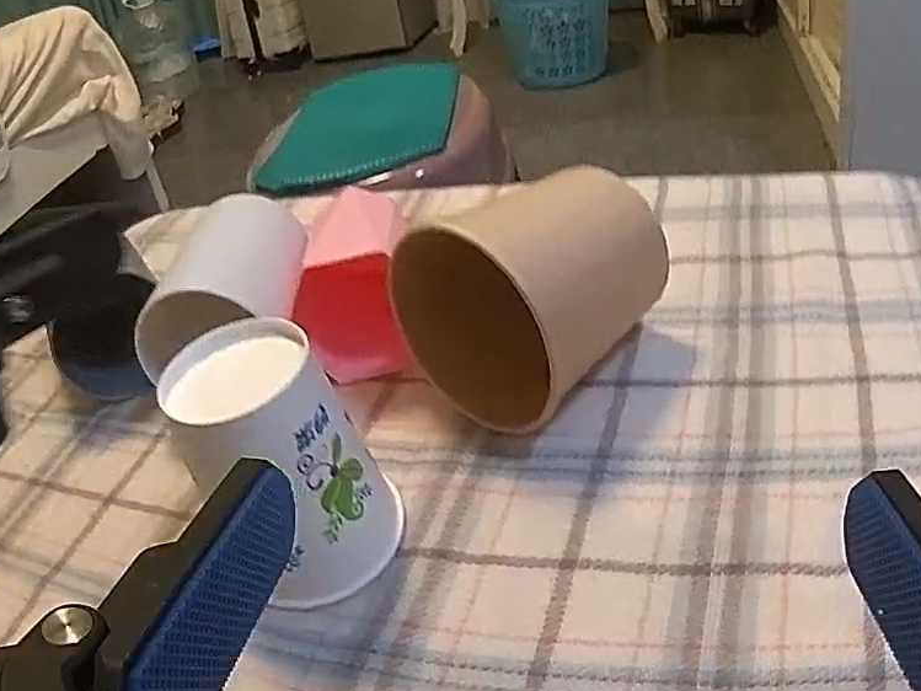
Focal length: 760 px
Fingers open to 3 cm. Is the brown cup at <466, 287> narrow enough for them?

no

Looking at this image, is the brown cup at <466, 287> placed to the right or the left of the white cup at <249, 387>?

right

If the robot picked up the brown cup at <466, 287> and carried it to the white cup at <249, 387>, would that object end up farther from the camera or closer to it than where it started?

closer

